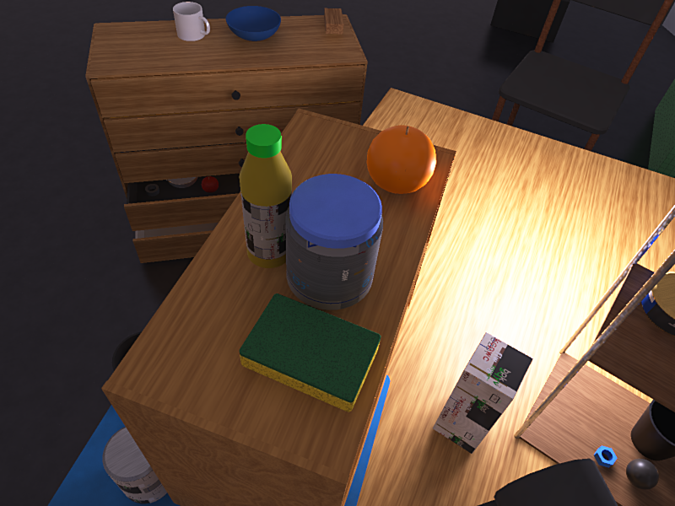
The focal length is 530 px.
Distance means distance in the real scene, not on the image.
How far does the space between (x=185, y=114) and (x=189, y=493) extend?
132.8cm

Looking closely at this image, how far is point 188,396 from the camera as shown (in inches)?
18.09

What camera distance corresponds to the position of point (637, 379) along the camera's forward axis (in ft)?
2.037

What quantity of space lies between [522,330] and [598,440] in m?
0.216

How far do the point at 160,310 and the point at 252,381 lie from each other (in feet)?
0.393

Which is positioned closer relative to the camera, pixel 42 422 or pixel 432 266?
pixel 432 266

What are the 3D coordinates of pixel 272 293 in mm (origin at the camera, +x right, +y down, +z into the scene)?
(-65, 41, 535)

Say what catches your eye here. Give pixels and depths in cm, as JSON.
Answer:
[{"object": "jar", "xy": [332, 240], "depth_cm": 44.5}, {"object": "sponge", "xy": [310, 351], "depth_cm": 46.6}, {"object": "bottle", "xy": [265, 196], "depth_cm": 47.5}, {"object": "nut", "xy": [607, 452], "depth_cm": 81.6}]

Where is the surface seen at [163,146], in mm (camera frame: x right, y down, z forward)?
(-588, -360, 1780)

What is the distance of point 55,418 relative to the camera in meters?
1.608

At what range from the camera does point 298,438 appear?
44.2 centimetres

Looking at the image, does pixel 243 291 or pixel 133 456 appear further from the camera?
pixel 133 456

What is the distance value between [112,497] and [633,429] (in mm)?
794

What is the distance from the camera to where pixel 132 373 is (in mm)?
470

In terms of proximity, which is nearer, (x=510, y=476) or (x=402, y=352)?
(x=510, y=476)

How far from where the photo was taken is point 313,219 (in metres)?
0.455

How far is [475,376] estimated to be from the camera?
67.7cm

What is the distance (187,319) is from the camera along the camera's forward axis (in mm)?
509
